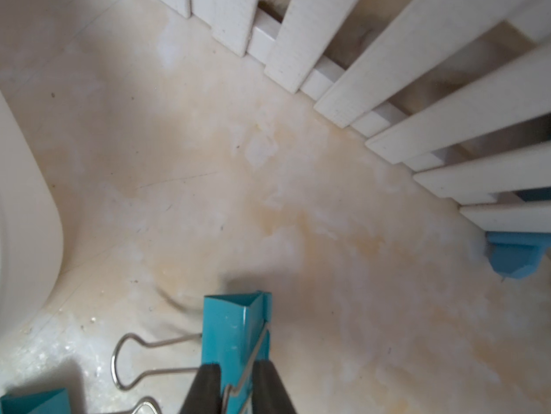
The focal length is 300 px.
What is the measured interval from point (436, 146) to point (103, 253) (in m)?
0.155

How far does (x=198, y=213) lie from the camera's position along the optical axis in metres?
0.143

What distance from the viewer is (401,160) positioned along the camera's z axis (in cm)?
15.8

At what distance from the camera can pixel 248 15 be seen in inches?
4.84

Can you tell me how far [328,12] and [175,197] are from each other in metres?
0.094

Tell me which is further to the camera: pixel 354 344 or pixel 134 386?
pixel 354 344

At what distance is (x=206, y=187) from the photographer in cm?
14.4

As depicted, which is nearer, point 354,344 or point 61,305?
point 61,305

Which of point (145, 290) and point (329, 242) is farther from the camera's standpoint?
point (329, 242)

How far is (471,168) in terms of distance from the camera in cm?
13.9

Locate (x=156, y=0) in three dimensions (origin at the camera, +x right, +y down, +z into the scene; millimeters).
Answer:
(-60, -96, 144)

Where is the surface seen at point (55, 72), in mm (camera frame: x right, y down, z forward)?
(-106, -61, 130)

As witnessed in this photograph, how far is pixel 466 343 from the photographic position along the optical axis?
17.3 cm

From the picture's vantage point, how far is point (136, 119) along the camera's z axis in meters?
0.138

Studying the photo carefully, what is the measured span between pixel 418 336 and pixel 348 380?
44 mm

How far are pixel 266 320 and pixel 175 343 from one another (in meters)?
0.047

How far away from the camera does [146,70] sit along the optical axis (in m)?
0.141

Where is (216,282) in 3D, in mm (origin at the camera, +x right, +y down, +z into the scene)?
(-30, 35, 143)

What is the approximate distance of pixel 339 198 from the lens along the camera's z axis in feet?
0.527

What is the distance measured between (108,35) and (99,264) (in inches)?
4.12
